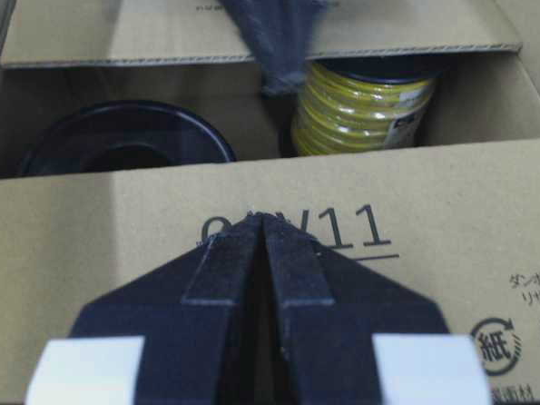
Operator: Estimate the distance between the camera and the point at (x=458, y=340). Use mm.
Robot: The depth is 82 mm.
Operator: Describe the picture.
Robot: A dark gripper with white-tipped parts is over an open cardboard box holding a black round object and a spool wound with yellow material.
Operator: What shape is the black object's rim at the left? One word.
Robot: round
Operator: Can you tell how far the yellow spool seen at (x=358, y=106) is from the camera, in mm?
Robot: Estimated at 262 mm.
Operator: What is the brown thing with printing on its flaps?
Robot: a cardboard box
